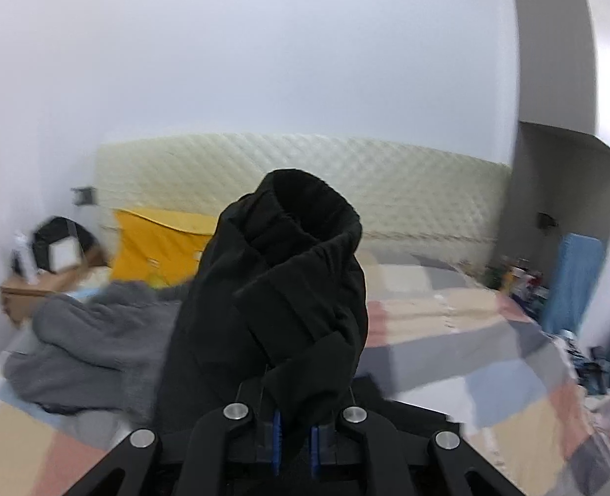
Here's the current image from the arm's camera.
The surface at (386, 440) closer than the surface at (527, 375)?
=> Yes.
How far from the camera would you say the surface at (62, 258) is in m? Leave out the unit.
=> 0.978
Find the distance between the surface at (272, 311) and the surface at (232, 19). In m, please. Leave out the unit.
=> 1.269
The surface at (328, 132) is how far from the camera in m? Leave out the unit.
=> 1.110
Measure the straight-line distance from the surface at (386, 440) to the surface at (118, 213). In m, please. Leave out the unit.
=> 1.151
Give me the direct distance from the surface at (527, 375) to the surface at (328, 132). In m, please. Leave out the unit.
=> 1.062
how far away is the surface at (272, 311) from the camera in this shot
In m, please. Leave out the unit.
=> 0.105
